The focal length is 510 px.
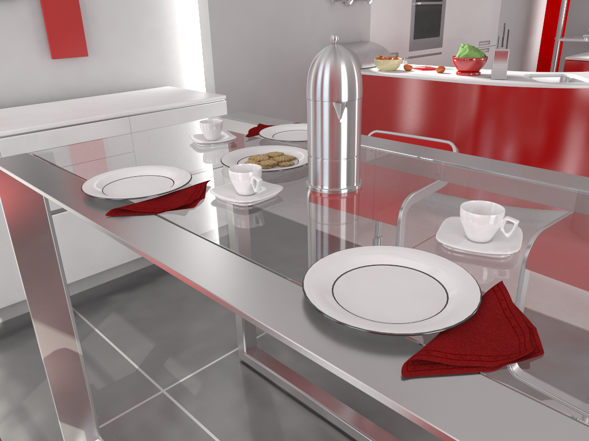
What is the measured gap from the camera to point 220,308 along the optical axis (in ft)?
8.06

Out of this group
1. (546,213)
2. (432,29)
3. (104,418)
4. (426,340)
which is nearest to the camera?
(426,340)

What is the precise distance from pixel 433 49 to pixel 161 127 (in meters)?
4.20

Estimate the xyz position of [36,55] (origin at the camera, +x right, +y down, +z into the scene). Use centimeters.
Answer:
(-140, -90, 277)

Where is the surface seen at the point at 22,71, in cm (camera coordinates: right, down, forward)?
(-147, -80, 275)

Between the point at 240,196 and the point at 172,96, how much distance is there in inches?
83.8

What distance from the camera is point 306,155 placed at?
1189mm

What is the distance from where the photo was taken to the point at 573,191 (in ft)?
3.15

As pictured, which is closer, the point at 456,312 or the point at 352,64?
the point at 456,312

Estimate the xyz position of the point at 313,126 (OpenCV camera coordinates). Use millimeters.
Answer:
(35, -176, 952)

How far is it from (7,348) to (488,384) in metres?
2.27

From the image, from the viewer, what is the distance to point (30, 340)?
2.25m

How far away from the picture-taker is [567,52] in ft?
20.9

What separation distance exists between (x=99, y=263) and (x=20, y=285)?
14.8 inches

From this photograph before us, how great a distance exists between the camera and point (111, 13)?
300cm

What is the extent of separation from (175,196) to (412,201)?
0.44 m

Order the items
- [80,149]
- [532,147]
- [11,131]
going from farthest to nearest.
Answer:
[532,147] → [11,131] → [80,149]

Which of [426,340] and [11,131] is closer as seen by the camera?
[426,340]

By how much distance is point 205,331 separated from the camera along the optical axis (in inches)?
90.1

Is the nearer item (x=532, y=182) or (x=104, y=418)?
(x=532, y=182)

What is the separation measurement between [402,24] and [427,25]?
415 millimetres

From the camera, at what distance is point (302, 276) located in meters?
0.68

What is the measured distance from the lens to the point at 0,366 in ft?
6.86
